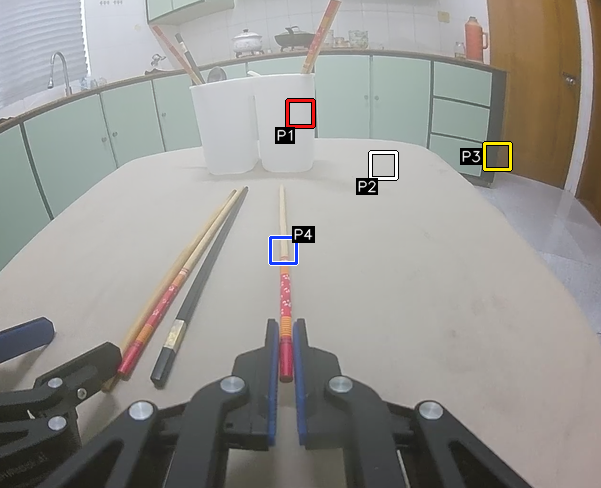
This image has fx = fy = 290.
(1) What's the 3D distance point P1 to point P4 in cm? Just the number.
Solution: 19.7
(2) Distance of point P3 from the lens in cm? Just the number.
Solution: 145.8
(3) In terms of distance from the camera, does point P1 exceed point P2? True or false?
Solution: false
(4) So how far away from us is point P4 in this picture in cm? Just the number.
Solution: 19.9
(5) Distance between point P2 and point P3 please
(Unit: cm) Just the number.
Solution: 162.4
